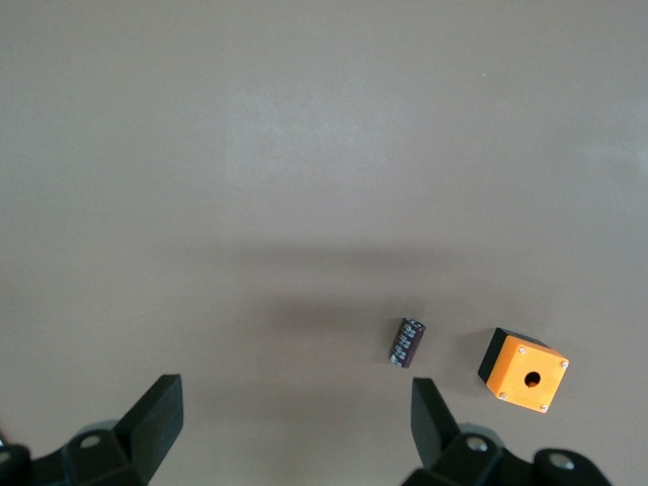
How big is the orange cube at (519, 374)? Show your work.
Actual span: about 8.6 cm
Endpoints: (507, 402), (534, 341)
Span in pixels = sqrt((534 - 507)^2 + (402 - 341)^2) = 67 px
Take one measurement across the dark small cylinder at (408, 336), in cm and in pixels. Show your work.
Actual span: about 6.7 cm
Endpoints: (397, 366), (415, 320)
Span in pixels = sqrt((415 - 397)^2 + (366 - 320)^2) = 49 px
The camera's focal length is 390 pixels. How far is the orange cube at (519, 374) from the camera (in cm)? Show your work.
Depth = focal length * actual span / span in pixels = 390 * 8.6 / 67 = 50.1 cm
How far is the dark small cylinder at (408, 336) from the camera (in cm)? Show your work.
Depth = focal length * actual span / span in pixels = 390 * 6.7 / 49 = 53.3 cm
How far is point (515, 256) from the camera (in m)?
0.535
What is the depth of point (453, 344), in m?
0.554
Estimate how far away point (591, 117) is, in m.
0.508
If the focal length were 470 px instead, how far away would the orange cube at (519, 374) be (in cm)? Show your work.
Depth = focal length * actual span / span in pixels = 470 * 8.6 / 67 = 60.3 cm
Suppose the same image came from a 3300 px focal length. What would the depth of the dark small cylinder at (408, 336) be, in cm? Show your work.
Depth = focal length * actual span / span in pixels = 3300 * 6.7 / 49 = 451.2 cm
